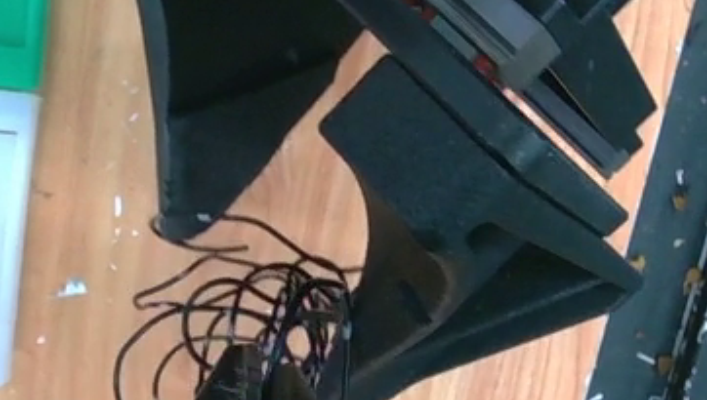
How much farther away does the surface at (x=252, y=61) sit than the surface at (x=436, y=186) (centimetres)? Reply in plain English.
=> By about 8.9 centimetres.
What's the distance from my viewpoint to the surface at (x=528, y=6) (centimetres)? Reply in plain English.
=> Around 10.4 centimetres.
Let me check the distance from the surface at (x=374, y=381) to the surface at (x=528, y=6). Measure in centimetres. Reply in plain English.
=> Roughly 8.7 centimetres.
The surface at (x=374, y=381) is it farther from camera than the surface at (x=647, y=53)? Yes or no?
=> No
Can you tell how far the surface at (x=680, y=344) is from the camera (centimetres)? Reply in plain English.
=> I'd estimate 37.2 centimetres.
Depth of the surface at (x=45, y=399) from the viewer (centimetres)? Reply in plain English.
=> Close to 36.1 centimetres.
